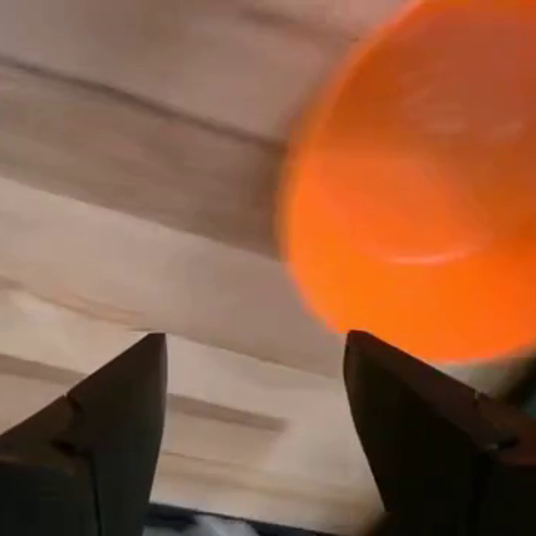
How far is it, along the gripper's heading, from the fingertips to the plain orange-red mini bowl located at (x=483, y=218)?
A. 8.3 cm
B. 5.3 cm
A
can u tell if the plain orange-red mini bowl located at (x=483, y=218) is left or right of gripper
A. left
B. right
B
